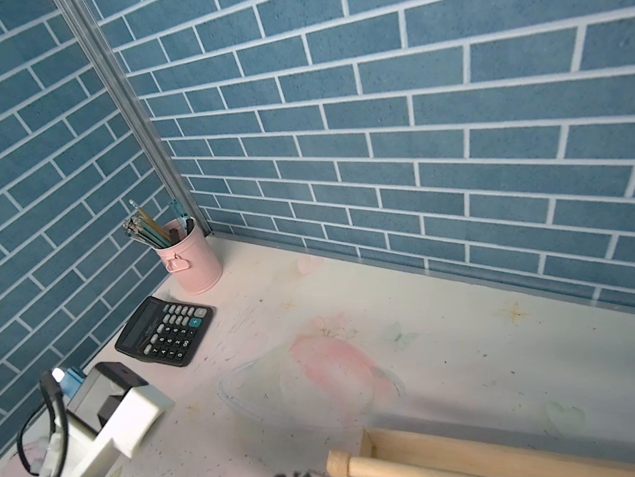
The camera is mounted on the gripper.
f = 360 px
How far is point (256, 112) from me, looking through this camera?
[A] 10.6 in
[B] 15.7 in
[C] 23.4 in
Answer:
C
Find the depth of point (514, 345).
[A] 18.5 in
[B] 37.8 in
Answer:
A
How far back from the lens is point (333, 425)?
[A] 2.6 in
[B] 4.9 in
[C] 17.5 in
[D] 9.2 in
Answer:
C
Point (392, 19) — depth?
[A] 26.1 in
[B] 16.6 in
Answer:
B
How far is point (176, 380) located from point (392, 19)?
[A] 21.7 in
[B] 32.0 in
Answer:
A
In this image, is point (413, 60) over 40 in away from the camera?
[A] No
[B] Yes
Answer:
A
